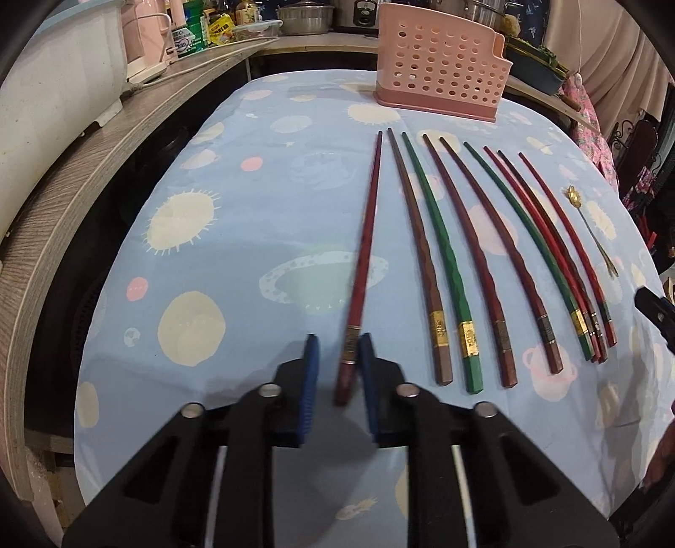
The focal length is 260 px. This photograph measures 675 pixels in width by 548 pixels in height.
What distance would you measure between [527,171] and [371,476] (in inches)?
12.51

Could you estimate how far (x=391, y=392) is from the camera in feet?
0.263

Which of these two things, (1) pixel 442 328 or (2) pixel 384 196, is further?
(2) pixel 384 196

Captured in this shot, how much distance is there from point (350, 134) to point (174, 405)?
0.869ft

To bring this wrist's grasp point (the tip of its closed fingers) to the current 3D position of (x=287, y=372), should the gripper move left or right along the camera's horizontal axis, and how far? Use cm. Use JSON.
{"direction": "left", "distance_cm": 1.9}

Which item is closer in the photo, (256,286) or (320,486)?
(320,486)

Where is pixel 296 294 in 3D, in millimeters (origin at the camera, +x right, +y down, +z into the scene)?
(-23, 12, 143)

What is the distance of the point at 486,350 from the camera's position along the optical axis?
0.125m

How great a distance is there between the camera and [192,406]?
0.210 feet

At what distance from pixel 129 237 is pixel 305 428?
0.209 m

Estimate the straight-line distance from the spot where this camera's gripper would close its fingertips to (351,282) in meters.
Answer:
0.035

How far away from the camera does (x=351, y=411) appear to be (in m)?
0.111

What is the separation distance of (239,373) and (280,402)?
0.183 ft

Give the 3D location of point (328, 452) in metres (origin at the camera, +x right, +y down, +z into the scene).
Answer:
(-0.005, 0.084, 0.100)

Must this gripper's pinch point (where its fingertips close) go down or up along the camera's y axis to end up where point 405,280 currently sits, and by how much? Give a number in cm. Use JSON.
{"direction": "up", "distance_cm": 3.1}

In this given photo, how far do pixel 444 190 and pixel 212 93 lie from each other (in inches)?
15.67

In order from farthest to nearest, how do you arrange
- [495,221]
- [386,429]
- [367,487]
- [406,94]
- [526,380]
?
1. [406,94]
2. [495,221]
3. [526,380]
4. [367,487]
5. [386,429]

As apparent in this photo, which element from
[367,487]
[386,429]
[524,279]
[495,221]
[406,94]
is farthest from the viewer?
[406,94]

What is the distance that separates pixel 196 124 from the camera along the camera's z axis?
1.258 ft

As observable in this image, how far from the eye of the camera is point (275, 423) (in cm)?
6.7

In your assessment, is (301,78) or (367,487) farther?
(301,78)

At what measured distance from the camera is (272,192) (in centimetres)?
18.6

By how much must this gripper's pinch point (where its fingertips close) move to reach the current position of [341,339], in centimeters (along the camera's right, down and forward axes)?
(0.2, -0.1, 0.0)

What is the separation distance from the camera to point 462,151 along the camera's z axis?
227mm

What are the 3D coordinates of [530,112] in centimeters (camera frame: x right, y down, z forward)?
(42.0, -35.2, 36.6)

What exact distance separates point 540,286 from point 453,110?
268mm

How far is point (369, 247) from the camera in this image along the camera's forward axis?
0.159 meters
